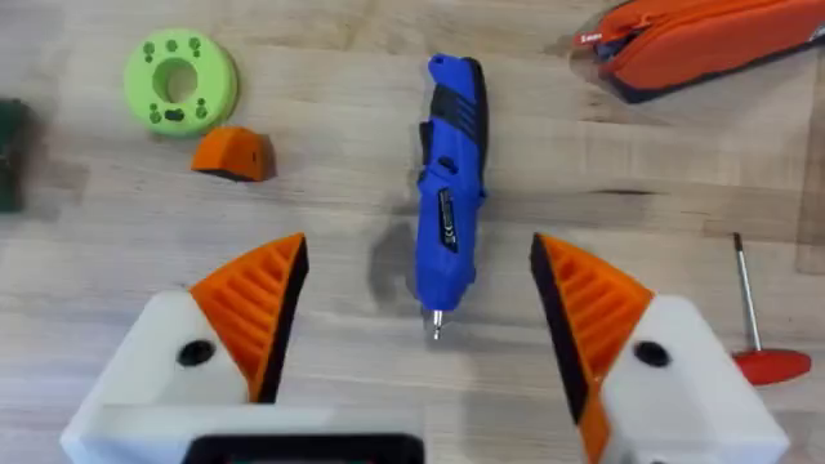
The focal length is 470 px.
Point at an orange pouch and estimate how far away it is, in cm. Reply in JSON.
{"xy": [668, 43], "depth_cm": 32.2}
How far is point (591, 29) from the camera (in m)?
0.400
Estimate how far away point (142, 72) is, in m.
0.386
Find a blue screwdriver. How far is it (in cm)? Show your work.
Position in the image: (454, 130)
Edges: (449, 311), (455, 57)
Apparent size = sqrt((455 - 449)**2 + (311 - 57)**2) = 254 px
True size ~ 19.8 cm
Depth = focal length * true size / apparent size = 470 * 19.8 / 254 = 36.6 cm
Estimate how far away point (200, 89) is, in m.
0.384
